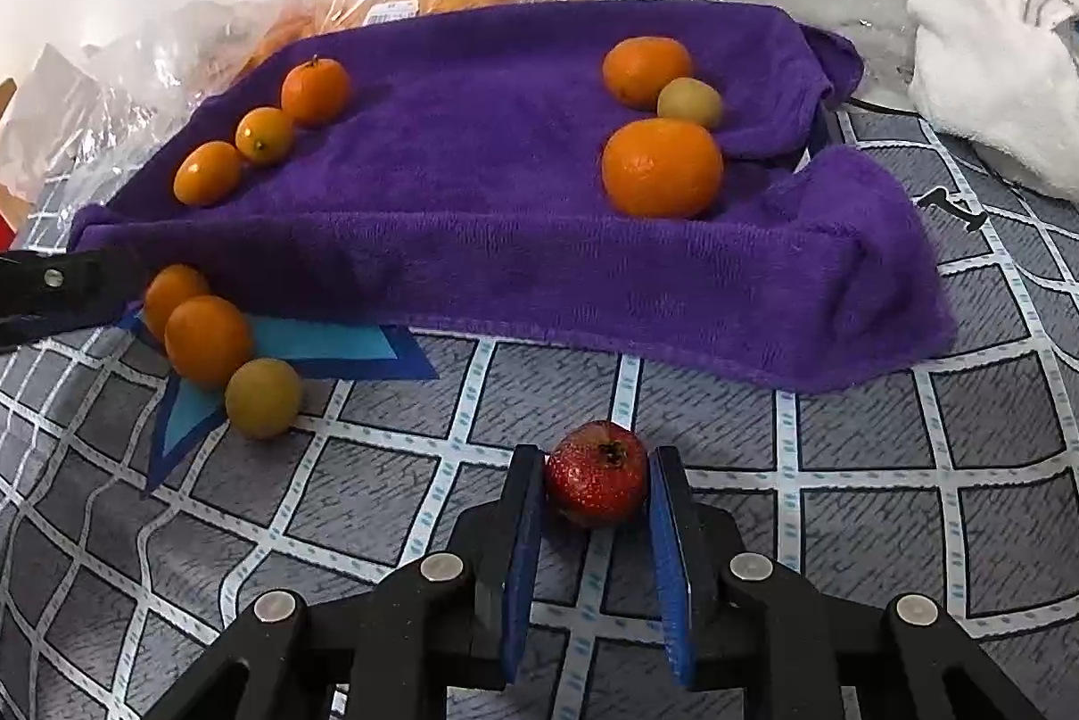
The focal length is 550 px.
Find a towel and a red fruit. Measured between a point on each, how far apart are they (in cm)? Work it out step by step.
Towel: pixel (488, 95), depth ≈ 26.5 cm
Red fruit: pixel (597, 470), depth ≈ 11.0 cm
Gap across the image ≈ 15.8 cm
Depth gap = 26.5 − 11.0 = 15.5 cm
Distance = √(gap across the image² + depth gap²) = √(15.8² + 15.5²) = 22.1 cm
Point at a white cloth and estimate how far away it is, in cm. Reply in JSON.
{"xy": [1023, 35], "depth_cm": 16.1}
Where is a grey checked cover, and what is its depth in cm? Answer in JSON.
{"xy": [1028, 478], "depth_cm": 10.6}
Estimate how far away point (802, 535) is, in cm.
11.2
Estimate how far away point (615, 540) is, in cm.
11.7
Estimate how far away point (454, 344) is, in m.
0.160
